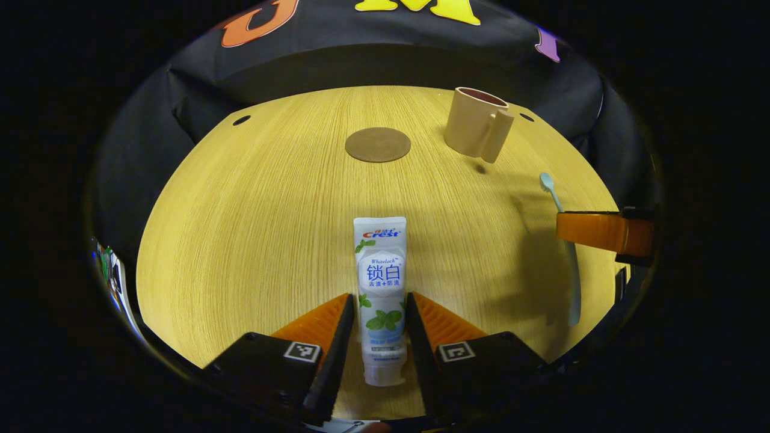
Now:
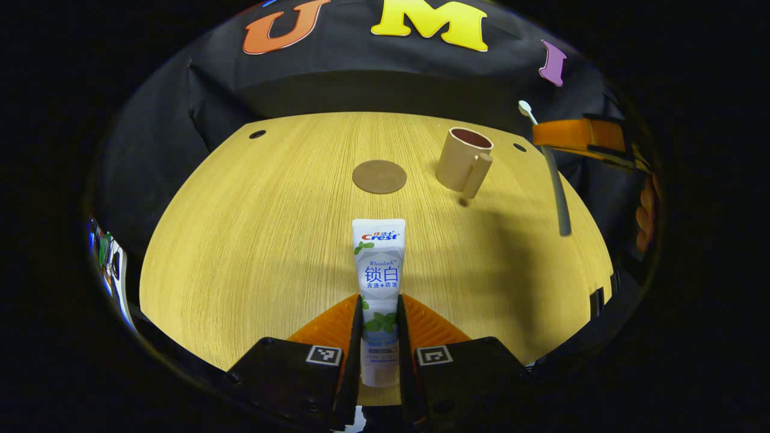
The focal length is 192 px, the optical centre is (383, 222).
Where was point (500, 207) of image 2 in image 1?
[521, 176]
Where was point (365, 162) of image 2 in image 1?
[360, 131]
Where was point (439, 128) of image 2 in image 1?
[440, 97]
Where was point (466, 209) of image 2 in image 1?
[486, 177]
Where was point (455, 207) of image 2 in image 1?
[473, 174]
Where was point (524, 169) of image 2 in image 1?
[536, 137]
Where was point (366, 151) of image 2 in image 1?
[360, 120]
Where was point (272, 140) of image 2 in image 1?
[256, 123]
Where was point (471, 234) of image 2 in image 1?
[496, 206]
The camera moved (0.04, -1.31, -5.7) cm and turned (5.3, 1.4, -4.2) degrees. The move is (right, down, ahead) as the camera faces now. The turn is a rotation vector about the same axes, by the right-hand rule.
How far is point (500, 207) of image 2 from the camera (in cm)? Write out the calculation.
In image 1: (521, 176)
Lens distortion: too large to triangulate
Depth by eye ≈ 29.6 cm
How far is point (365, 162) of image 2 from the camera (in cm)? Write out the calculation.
In image 1: (360, 131)
Lens distortion: too large to triangulate
Depth by eye ≈ 33.7 cm
